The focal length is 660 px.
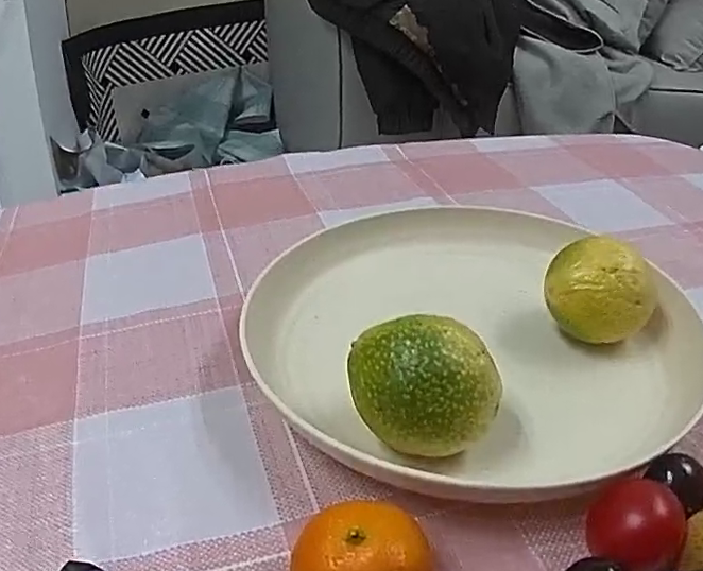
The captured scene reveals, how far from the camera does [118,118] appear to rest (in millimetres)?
1594

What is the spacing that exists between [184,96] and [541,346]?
153.9 cm

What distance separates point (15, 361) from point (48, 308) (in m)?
0.046

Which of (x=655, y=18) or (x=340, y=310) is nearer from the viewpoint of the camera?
(x=340, y=310)

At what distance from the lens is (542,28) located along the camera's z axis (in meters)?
1.113

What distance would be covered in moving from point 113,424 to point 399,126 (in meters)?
0.826

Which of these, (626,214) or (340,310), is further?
(626,214)

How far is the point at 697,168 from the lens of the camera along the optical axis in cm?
49.1

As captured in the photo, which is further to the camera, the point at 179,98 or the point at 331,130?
the point at 179,98

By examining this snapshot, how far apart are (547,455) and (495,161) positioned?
0.303m

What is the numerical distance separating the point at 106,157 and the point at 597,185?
3.525 feet

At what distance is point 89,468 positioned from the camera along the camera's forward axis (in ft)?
0.739

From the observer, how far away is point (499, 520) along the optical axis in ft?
0.658

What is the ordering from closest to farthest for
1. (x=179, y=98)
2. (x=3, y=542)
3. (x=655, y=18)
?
1. (x=3, y=542)
2. (x=655, y=18)
3. (x=179, y=98)

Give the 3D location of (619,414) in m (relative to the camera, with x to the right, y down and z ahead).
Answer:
(0.105, 0.049, 0.237)

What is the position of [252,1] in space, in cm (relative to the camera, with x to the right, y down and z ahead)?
(-26.0, -74.2, 157.1)

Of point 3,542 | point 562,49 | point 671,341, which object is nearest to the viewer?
point 3,542

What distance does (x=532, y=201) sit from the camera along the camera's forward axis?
418mm

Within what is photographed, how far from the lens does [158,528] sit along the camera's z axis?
0.202 metres

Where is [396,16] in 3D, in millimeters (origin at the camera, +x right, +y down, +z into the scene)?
(60, -389, 882)

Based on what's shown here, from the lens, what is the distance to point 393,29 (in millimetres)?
888

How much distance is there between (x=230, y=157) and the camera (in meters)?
1.497
